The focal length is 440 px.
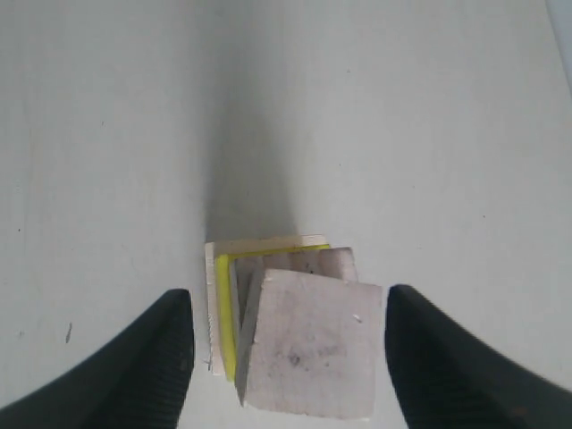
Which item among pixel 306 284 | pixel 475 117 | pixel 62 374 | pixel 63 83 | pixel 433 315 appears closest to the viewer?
pixel 433 315

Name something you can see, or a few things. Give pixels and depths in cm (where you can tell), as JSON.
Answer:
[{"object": "top cube", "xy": [308, 344], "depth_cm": 13.5}, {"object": "yellow cube", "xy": [225, 314]}, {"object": "largest cube", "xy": [259, 245]}]

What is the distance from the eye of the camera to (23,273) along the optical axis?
1.095 ft

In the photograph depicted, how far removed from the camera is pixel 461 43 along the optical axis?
1.396 ft

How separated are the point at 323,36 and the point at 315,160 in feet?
0.388

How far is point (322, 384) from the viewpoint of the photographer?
5.26 inches

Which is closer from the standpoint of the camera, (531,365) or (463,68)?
(531,365)

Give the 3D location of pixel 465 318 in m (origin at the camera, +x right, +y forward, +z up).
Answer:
(0.154, 0.378, -0.102)

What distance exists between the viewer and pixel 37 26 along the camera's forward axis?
0.369 meters

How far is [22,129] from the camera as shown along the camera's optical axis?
0.352m

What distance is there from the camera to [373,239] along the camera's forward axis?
1.241ft

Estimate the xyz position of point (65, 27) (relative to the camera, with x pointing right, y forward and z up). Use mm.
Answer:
(-183, 373, 143)

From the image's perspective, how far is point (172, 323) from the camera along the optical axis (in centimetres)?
10.0

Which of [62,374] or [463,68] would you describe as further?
[463,68]

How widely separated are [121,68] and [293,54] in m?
0.148

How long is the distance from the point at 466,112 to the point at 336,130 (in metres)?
0.126

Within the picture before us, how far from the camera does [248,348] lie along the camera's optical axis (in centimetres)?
13.7

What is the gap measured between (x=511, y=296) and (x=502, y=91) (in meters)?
0.190
